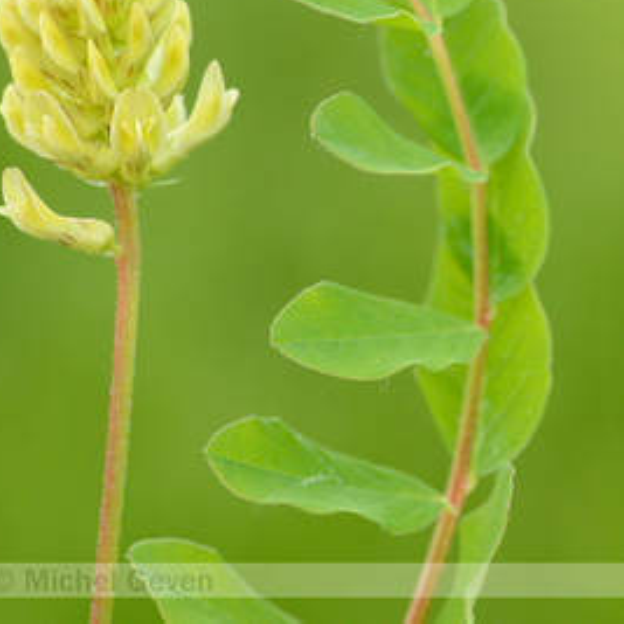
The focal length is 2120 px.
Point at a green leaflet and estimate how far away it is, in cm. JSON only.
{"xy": [316, 477], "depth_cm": 28.6}
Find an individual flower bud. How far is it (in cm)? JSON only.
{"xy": [50, 220], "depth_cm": 26.2}
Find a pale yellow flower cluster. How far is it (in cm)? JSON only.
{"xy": [99, 54], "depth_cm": 25.7}
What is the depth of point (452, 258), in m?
0.314
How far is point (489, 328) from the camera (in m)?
0.297
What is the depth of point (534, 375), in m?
0.293
